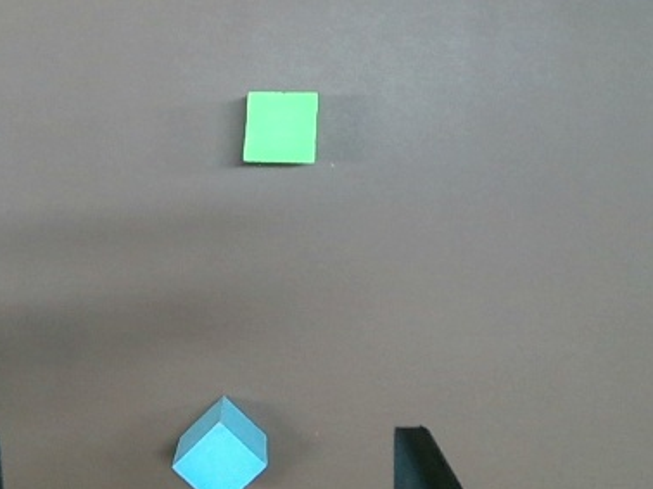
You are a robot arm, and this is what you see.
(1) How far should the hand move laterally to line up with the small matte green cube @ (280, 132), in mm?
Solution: right by 45 mm
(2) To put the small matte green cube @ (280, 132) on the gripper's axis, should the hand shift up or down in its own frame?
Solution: up
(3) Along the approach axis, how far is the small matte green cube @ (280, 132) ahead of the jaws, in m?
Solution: 0.402 m
